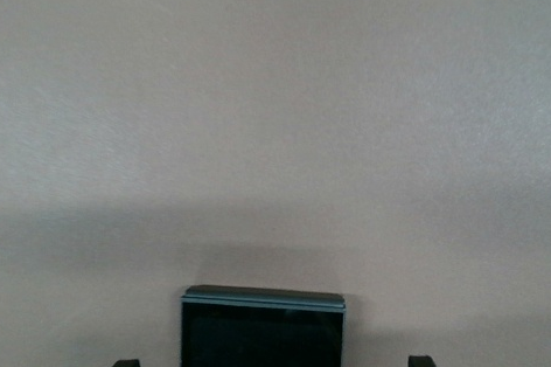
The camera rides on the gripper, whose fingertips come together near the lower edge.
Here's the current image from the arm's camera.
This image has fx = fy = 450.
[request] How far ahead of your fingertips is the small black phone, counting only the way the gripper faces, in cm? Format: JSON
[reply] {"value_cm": 2.6}
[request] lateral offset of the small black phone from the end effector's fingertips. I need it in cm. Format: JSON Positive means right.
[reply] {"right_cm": -0.8}
